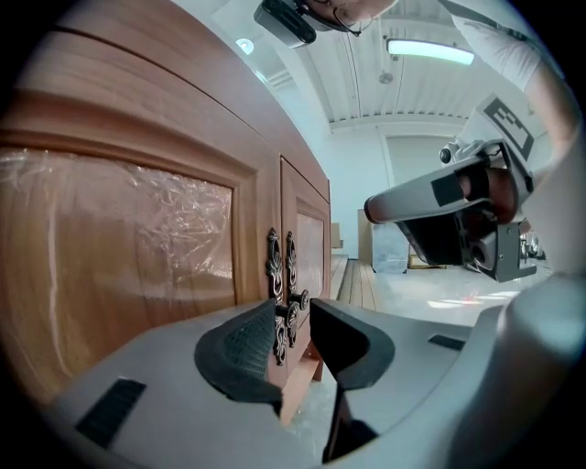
- At what distance from the camera does the point at (416,270) appear?
A) 309 cm
B) 113 cm
C) 187 cm
D) 512 cm
- C
- From the viewpoint of this shot, is the point at (333,130) under 640 cm away?
A) Yes
B) No
- A
- Estimate depth: the point at (321,124).
A) 502 cm
B) 247 cm
- B
- Depth of the point at (398,240) from the viewer?
A) 187 cm
B) 353 cm
- A
- distance from the point at (365,186) to the point at (374,166)?
A) 29 cm
B) 49 cm
- B
- distance from camera to the point at (374,166)?
A) 156 cm
B) 247 cm
- B
- Estimate the distance between the camera and the point at (376,201).
A) 24 cm
B) 5 cm
C) 11 cm
- C
- Checking: how far is the point at (365,186) from my camera right now?
A) 65 cm
B) 257 cm
C) 130 cm
D) 33 cm
- B
